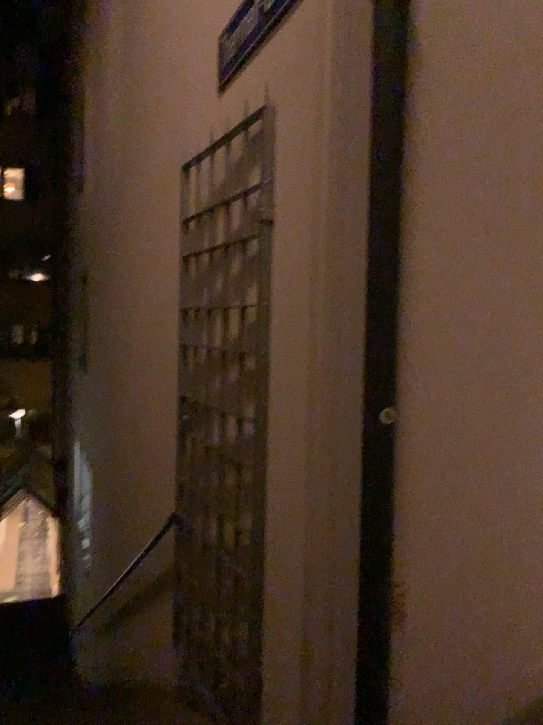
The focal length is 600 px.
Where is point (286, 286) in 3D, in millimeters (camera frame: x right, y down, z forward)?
(42, -186, 1638)

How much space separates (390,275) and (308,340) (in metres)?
0.29

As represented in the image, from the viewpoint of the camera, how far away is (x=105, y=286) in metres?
4.49

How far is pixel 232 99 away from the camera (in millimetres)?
2117

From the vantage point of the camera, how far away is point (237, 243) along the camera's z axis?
2043mm

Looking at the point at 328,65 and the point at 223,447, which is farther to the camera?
the point at 223,447

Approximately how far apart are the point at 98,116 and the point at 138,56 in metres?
1.16

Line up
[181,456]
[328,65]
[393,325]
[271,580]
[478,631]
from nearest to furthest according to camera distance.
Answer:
[328,65] < [393,325] < [271,580] < [478,631] < [181,456]

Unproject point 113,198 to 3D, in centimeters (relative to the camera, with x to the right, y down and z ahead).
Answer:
(-115, -114, 441)

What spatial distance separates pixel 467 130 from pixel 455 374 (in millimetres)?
772

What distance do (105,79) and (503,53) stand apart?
12.4 feet

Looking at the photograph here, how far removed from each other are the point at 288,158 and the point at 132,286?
2511 millimetres

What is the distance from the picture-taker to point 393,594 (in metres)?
1.78

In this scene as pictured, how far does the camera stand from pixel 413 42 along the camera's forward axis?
173 centimetres

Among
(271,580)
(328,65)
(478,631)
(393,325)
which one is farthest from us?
(478,631)

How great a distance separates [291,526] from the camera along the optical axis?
5.20ft

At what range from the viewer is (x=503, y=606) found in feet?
7.15

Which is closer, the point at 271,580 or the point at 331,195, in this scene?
the point at 331,195

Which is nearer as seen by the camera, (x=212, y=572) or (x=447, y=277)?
(x=447, y=277)

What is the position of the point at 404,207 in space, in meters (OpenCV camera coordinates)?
(0.39, -0.43, 1.74)

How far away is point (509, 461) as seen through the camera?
84.9 inches

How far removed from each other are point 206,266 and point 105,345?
2.24m

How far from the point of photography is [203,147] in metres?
2.38
